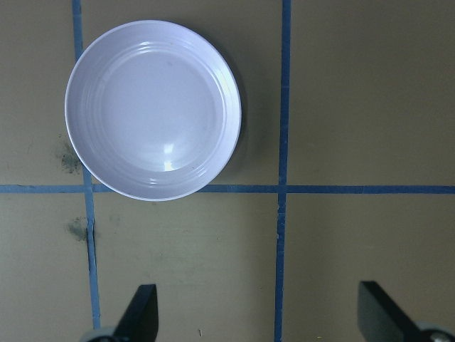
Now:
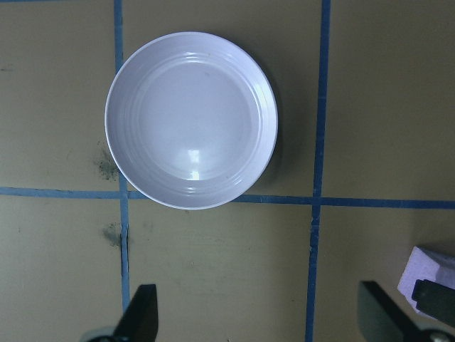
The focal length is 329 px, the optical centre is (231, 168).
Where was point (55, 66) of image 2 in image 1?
[11, 57]
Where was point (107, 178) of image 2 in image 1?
[71, 171]
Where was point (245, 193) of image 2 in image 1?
[211, 183]
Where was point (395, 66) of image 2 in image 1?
[355, 55]
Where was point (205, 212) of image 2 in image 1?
[173, 203]
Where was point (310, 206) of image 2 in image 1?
[276, 194]
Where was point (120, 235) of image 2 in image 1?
[86, 229]
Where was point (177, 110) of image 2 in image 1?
[140, 100]
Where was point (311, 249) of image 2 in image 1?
[278, 236]
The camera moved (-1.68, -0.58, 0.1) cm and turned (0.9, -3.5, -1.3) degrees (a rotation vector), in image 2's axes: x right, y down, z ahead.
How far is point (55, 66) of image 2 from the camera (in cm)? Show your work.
In image 1: (11, 57)
Lens distortion: small
Corrected for the turn = (11, 57) rotated by (-0.9, 3.5, 1.3) degrees = (42, 62)
Disparity in x = 42 - 55 = -13 px
Pixels from centre = 42 - 231 = -189 px
Depth = (focal length * move right - pixels from centre * move ahead) / disparity = (329 * (-1.68) - (-189) * 0.1) / (-13) = (-552.72 - (-18.9)) / (-13) = -533.82 / (-13) = 41.1 cm
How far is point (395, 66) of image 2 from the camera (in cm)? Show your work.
In image 1: (355, 55)
Lens distortion: small
Corrected for the turn = (355, 55) rotated by (-0.9, 3.5, 1.3) degrees = (380, 61)
Disparity in x = 380 - 395 = -15 px
Pixels from centre = 380 - 231 = 149 px
Depth = (focal length * move right - pixels from centre * move ahead) / disparity = (329 * (-1.68) - 149 * 0.1) / (-15) = (-552.72 - 14.9) / (-15) = -567.62 / (-15) = 37.8 cm
